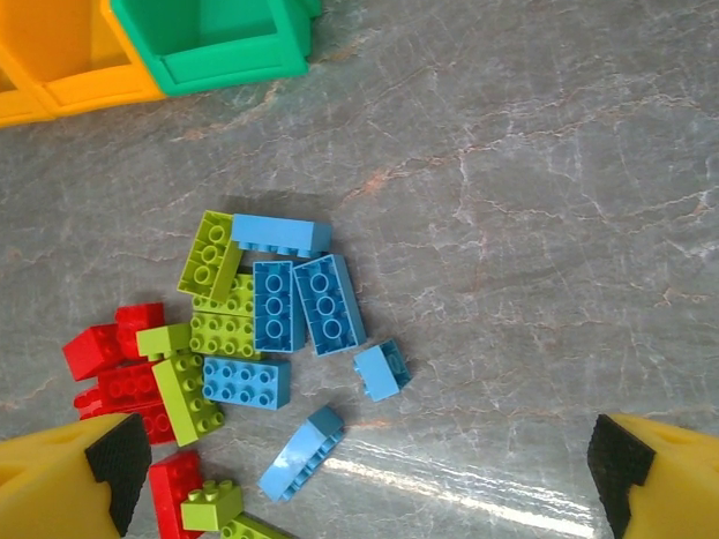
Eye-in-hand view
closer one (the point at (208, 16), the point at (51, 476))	the point at (51, 476)
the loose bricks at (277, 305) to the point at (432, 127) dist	16.5 cm
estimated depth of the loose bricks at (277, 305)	32.9 cm
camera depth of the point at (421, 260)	30.6 cm
